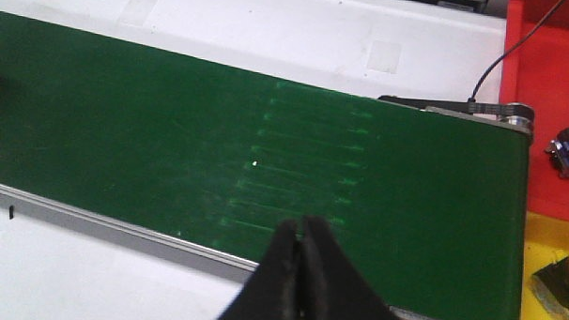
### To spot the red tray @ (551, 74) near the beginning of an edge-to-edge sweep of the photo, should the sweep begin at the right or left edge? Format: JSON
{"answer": "right"}

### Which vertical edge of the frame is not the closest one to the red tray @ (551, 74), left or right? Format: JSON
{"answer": "left"}

